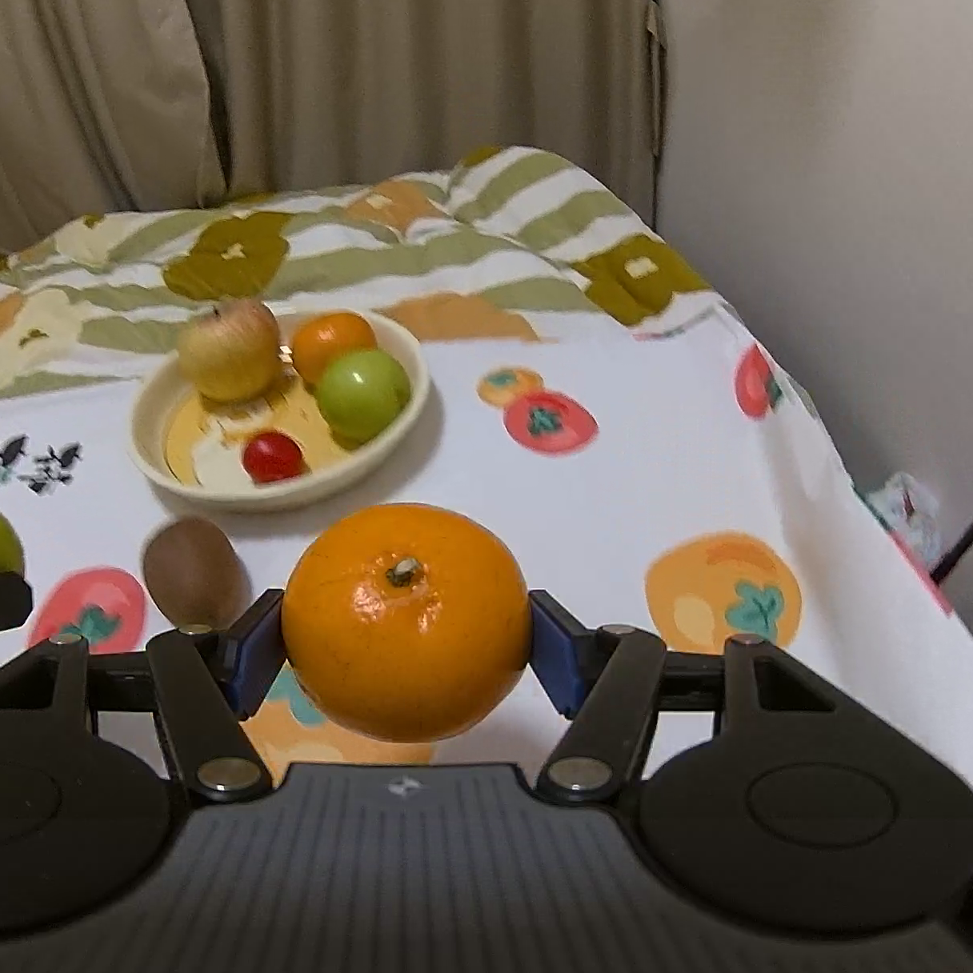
Operator: Which border of the frame, right or left, lies furthest from the bowl @ (154, 409)?
[A] right
[B] left
Robot: [A] right
Operator: If the photo were flipped upside down, which of the large orange @ (407, 604) or the cherry tomato @ (274, 456) would end up nearer the bottom edge?
[A] the cherry tomato
[B] the large orange
Robot: [A] the cherry tomato
Operator: With two side-by-side cameras at this spot, which would have the bigger pixel offset between views: the large orange @ (407, 604) or the cherry tomato @ (274, 456)?
[A] the cherry tomato
[B] the large orange
Robot: [B] the large orange
Operator: Sliding a ruler held flat across the picture from its bottom edge upward, which of the large orange @ (407, 604) or the cherry tomato @ (274, 456) does the ruler reach first?
[A] the cherry tomato
[B] the large orange
Robot: [B] the large orange
Operator: Of two statements, 'the bowl @ (154, 409) is left of the centre' and 'the bowl @ (154, 409) is right of the centre', which is true, the first or the second?
[A] the second
[B] the first
Robot: [B] the first
